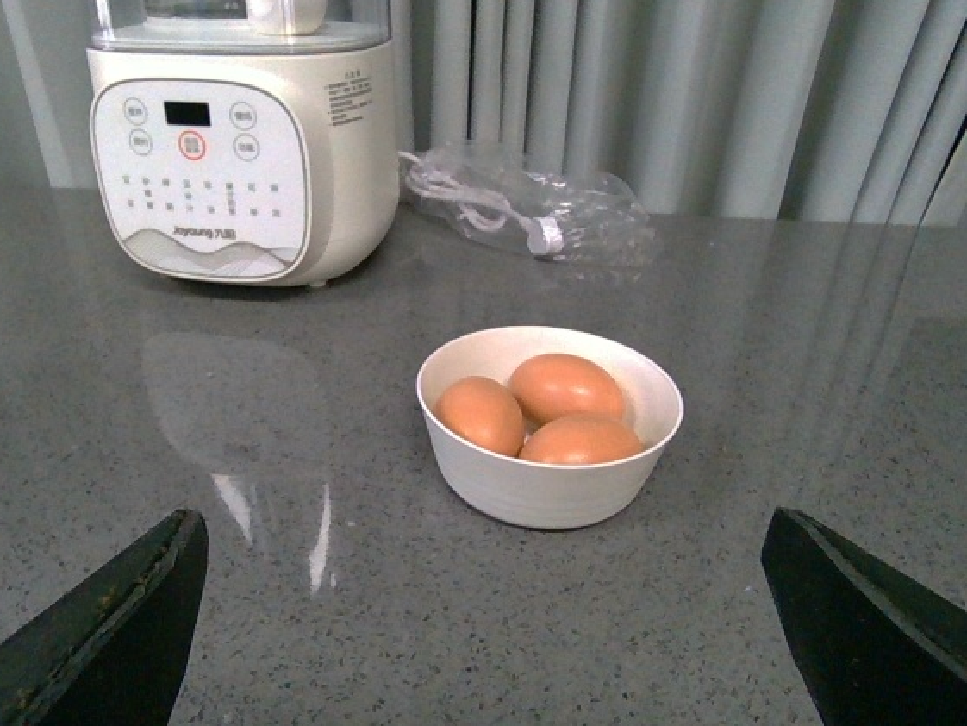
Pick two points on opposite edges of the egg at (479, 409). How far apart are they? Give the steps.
True span: about 4.2 cm
Opposite edges: (444, 392), (524, 432)
Span in pixels = sqrt((524 - 444)^2 + (432 - 392)^2) = 89 px
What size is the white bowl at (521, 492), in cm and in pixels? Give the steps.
True span: about 10.7 cm
Opposite edges: (428, 427), (678, 427)
Span in pixels = 678 - 428 = 250 px
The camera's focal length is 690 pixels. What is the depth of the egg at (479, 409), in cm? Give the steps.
Depth = focal length * true span / span in pixels = 690 * 4.2 / 89 = 32.6 cm
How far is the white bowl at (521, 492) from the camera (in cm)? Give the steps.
Depth = focal length * true span / span in pixels = 690 * 10.7 / 250 = 29.5 cm
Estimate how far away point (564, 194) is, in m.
0.583
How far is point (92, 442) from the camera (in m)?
0.352
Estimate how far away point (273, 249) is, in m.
0.462
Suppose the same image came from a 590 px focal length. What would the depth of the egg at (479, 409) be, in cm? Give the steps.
Depth = focal length * true span / span in pixels = 590 * 4.2 / 89 = 27.8 cm
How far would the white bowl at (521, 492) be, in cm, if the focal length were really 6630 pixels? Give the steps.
Depth = focal length * true span / span in pixels = 6630 * 10.7 / 250 = 283.8 cm
